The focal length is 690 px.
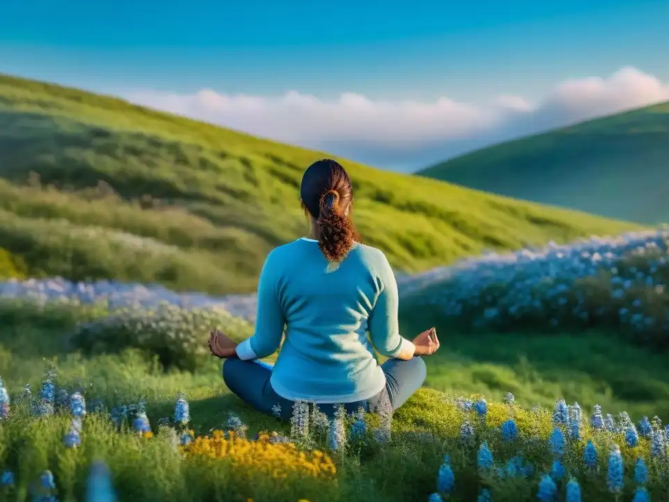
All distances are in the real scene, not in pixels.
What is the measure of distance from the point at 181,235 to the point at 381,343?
1407 centimetres

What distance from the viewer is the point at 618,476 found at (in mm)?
3807

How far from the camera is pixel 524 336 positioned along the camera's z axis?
11707 millimetres

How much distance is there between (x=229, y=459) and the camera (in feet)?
13.2

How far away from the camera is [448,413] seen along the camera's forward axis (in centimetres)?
623

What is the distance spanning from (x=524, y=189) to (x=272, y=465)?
4310 cm

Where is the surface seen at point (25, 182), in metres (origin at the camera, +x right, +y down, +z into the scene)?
(-8.61, -1.92, 19.30)

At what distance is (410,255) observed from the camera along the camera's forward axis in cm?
2129

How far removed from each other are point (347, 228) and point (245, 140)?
82.7 ft

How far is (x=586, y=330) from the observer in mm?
11404

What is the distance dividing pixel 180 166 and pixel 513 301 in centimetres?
1341

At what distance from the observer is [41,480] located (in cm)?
352

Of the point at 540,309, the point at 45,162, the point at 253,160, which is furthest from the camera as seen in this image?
the point at 253,160

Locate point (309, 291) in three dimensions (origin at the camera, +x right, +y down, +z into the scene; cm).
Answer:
(-17, 29, 490)

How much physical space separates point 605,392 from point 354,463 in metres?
5.67

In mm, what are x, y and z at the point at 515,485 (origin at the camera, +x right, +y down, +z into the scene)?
(1041, 1343, 3980)

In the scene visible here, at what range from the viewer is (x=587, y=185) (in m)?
41.1

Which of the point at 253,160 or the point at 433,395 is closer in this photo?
the point at 433,395

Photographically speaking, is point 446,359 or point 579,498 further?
point 446,359

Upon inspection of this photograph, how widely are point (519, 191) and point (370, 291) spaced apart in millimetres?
41946

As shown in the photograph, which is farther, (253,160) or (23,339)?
(253,160)

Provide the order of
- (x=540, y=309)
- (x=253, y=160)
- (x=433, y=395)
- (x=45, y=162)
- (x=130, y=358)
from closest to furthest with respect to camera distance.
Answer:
(x=433, y=395)
(x=130, y=358)
(x=540, y=309)
(x=45, y=162)
(x=253, y=160)

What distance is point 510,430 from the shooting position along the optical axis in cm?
499
